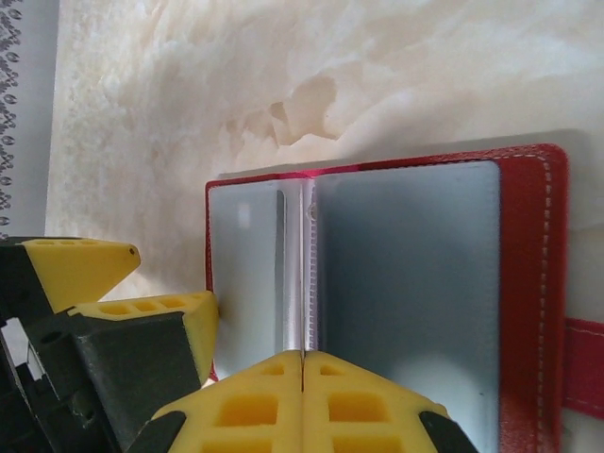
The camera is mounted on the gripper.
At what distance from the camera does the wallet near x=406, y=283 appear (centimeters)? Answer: 10.9 cm.
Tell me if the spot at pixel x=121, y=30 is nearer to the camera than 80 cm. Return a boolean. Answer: True
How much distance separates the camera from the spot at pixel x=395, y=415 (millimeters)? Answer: 62 mm.
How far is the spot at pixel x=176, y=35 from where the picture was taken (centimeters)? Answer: 24.4 cm.
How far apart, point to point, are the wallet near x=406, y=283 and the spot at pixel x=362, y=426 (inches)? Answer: 2.2 in.
